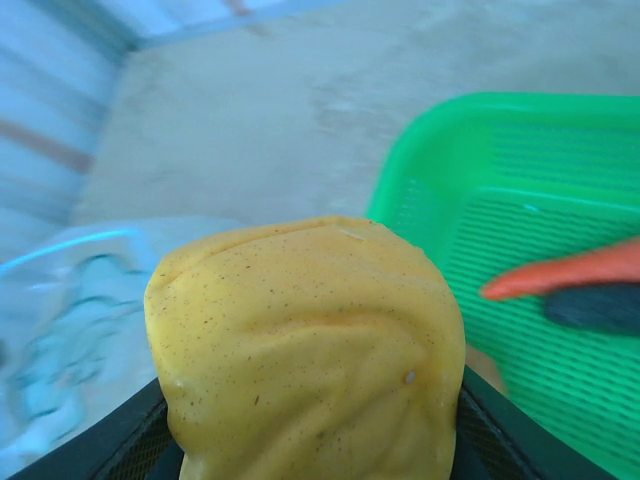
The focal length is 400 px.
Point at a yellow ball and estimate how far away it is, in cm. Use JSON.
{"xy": [299, 340], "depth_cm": 7.1}
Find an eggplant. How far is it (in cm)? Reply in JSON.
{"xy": [600, 305], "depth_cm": 27.2}
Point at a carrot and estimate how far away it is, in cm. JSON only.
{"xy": [570, 271], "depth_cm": 29.3}
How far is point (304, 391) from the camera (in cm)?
7.0
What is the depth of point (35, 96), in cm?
67.2
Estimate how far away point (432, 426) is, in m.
0.078
